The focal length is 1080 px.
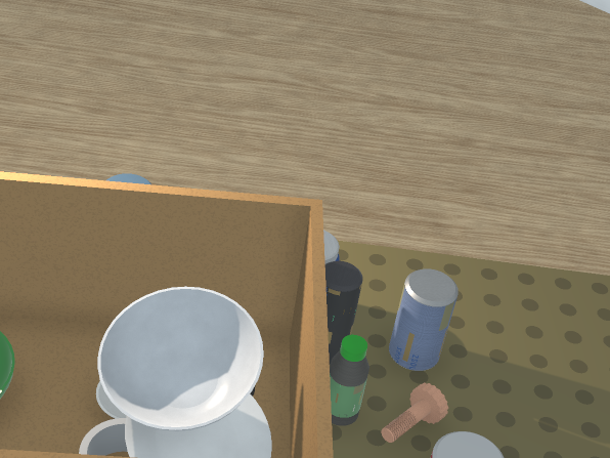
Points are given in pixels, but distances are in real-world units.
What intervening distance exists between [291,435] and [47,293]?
349 mm

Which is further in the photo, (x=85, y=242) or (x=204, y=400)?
(x=85, y=242)

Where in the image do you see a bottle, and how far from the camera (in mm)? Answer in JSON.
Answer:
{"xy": [348, 379], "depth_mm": 1232}

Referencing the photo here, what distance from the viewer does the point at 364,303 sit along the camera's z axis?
1.451m

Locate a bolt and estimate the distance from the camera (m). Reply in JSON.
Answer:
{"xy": [421, 409], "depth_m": 1.276}

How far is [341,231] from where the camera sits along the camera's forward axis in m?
2.985

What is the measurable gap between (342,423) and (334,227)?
1.726m

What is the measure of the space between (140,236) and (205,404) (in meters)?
0.226

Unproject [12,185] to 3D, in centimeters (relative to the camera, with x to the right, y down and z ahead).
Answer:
(-32.9, -4.8, 121.8)

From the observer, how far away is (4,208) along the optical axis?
1239mm

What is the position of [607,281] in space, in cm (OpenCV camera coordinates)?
(43.5, 7.5, 154.9)

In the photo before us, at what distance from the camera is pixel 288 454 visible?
1238 mm

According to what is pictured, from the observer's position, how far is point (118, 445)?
1.205 m

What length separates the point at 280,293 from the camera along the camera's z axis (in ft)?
4.368

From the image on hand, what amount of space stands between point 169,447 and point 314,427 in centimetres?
21.7

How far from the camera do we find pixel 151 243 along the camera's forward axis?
4.186ft

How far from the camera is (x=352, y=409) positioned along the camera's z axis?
1.269m

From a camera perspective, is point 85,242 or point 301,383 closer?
point 301,383
